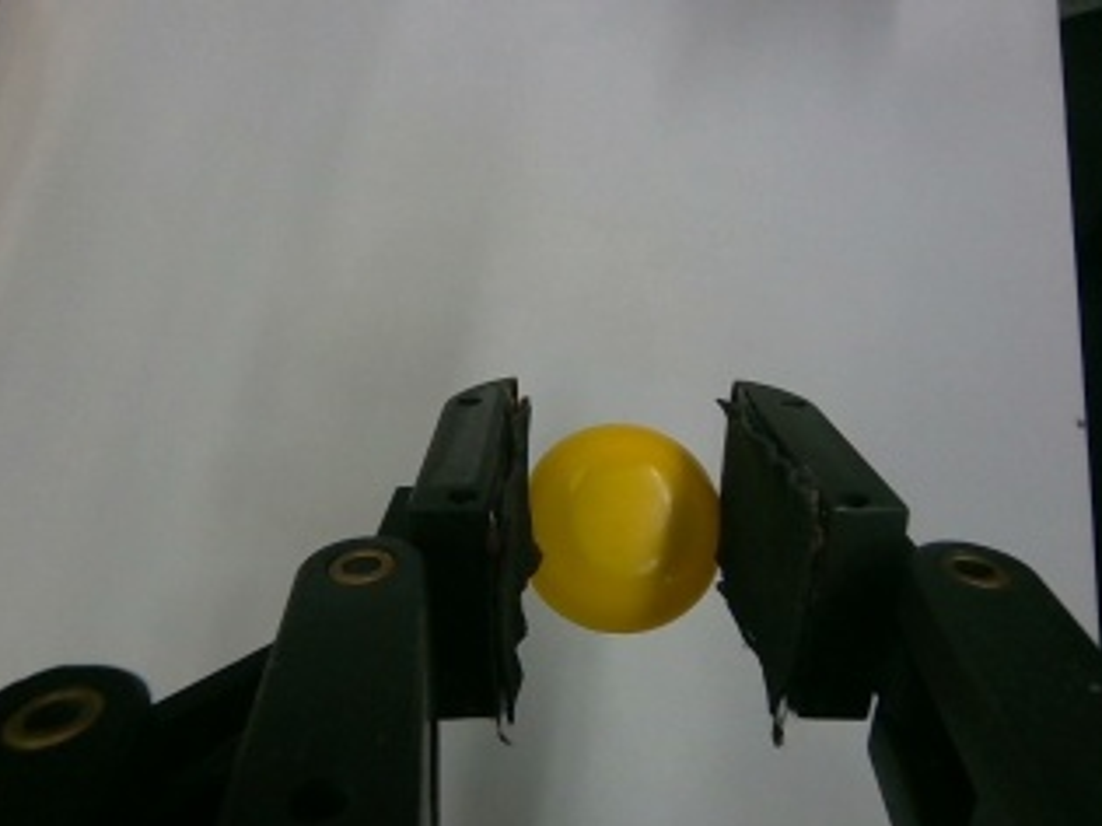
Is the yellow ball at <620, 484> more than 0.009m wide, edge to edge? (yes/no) Yes
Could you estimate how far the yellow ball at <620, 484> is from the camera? 0.088m
